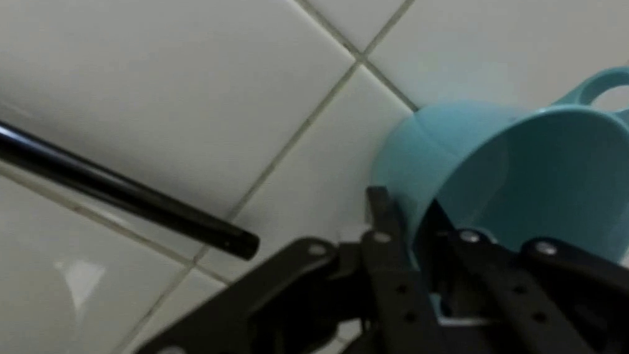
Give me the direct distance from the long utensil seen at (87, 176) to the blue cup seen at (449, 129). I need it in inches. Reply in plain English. ~5.0 inches
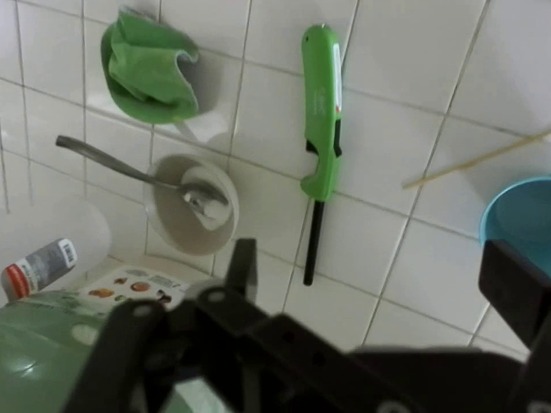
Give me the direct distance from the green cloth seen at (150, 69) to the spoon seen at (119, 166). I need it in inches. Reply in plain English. ~4.7 inches
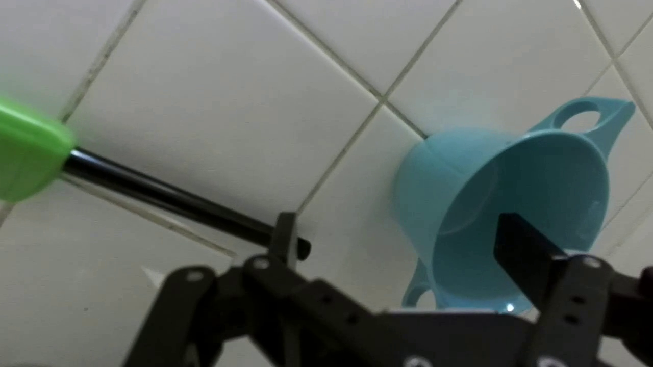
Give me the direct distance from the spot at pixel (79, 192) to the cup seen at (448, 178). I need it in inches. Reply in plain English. ~6.4 inches
